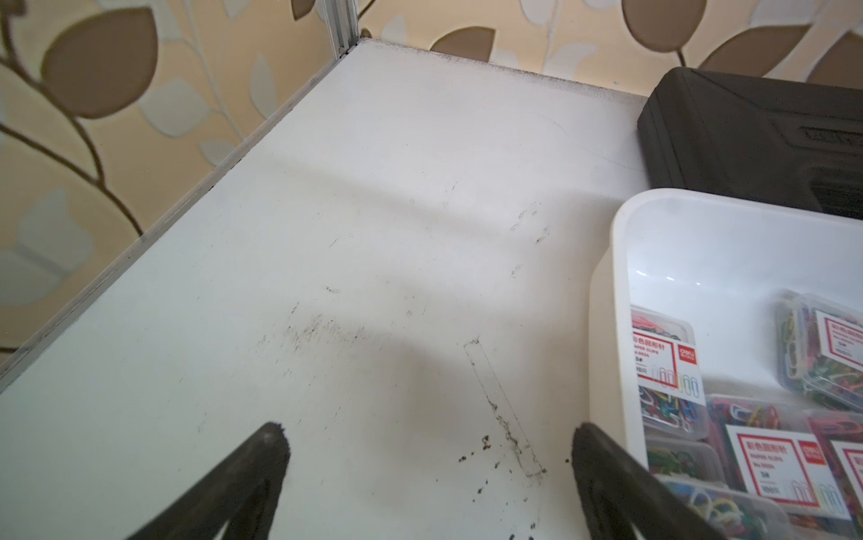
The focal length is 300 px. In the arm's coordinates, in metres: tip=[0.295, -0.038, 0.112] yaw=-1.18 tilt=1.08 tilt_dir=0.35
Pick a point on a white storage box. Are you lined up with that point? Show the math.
White storage box: pixel (705, 257)
Going straight down, the gripper lands at: (420, 464)
Gap right in the image ≈ 0.207 m
Gap up in the image ≈ 0.118 m
Image right, in the arm's axes = (cos(yaw), sin(yaw)) = (cos(-1.18), sin(-1.18)) = (0.381, -0.925)
Image up, in the arm's axes = (-sin(yaw), cos(yaw)) = (0.925, 0.381)
Move = gap right * image right + gap up * image up = 0.207 * (0.381, -0.925) + 0.118 * (0.925, 0.381) = (0.188, -0.147) m
Goal = tip + move = (0.295, -0.038) + (0.188, -0.147) = (0.483, -0.185) m
Distance to move = sqrt(0.188^2 + (-0.147)^2) = 0.239 m
Lined up (within 0.02 m)? 0.239 >= 0.02, so no
